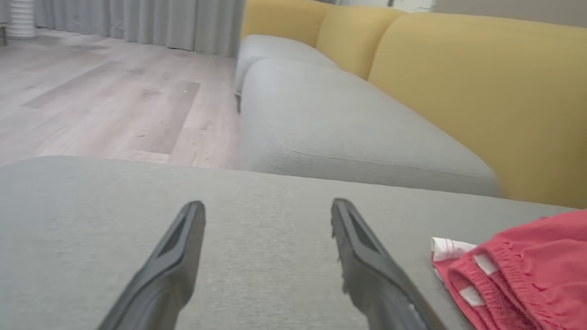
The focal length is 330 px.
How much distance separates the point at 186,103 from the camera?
6.142 ft

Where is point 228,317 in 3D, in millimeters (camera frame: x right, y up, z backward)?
(-46, -109, -224)

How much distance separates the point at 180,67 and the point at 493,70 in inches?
93.96

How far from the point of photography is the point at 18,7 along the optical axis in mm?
2478

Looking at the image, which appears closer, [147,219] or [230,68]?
[147,219]

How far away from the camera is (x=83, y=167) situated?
39.1cm

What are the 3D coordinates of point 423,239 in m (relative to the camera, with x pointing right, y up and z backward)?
(0.142, -0.082, -0.365)

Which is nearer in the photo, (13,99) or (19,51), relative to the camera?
(13,99)

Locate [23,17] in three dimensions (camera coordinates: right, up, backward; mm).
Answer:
(-2258, 1248, -2541)

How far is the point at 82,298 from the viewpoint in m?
0.21

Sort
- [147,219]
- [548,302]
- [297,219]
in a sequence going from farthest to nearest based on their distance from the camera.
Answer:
1. [297,219]
2. [147,219]
3. [548,302]

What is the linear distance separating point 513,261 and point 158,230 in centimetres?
29.9

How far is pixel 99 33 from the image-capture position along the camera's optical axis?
336.4 cm

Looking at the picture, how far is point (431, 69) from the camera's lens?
1.21 metres

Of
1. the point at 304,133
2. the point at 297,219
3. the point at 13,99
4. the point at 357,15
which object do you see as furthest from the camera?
the point at 357,15

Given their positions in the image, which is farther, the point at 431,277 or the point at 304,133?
the point at 304,133

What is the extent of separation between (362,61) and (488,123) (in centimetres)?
100.8

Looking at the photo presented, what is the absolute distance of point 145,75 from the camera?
2.28 metres

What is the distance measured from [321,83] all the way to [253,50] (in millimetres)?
896

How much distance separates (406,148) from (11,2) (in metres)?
3.28

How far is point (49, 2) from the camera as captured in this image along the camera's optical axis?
10.314ft

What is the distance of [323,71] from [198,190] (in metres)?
1.17

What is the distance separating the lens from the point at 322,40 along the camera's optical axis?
2653mm
